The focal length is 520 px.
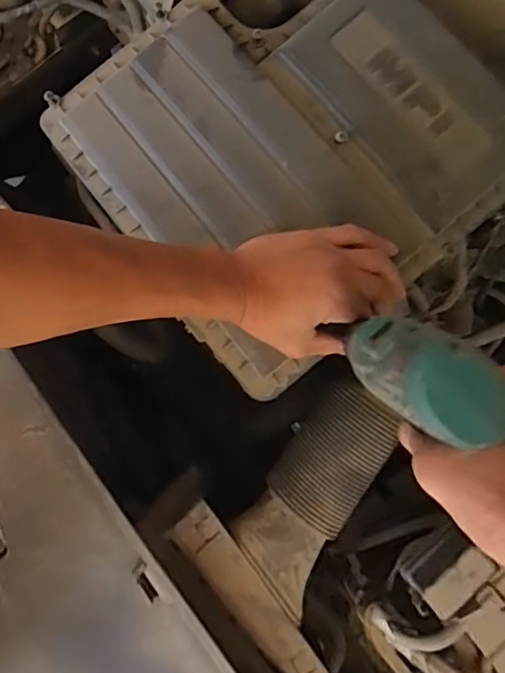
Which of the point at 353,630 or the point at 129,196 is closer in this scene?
the point at 129,196

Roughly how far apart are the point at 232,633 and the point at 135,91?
52.2cm

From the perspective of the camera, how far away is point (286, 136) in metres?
0.44

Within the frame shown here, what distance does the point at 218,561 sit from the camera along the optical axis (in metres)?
0.55

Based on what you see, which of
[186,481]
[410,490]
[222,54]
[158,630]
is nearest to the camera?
[222,54]

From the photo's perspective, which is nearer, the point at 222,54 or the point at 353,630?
the point at 222,54

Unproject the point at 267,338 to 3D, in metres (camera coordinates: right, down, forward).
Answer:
(0.010, -0.005, 0.438)

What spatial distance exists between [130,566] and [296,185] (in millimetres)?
365

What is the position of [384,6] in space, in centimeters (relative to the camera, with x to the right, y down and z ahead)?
(12.5, -30.0, 42.8)

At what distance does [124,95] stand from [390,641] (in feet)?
1.72

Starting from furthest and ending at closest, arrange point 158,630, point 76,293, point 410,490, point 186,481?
point 410,490 > point 186,481 > point 158,630 > point 76,293

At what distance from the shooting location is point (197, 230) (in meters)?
0.46

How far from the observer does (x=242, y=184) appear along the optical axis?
454 millimetres

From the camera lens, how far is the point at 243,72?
433 millimetres

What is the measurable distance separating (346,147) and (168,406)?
1.842 feet

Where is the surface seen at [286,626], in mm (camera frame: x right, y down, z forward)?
(22, 235, 562)

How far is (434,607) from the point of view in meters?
0.52

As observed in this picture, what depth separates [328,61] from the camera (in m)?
0.43

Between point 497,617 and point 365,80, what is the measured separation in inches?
17.63

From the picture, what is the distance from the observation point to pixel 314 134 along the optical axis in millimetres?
446

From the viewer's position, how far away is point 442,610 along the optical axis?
0.52 metres

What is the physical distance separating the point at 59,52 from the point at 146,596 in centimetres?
69.1

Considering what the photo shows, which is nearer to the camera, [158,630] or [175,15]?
[175,15]
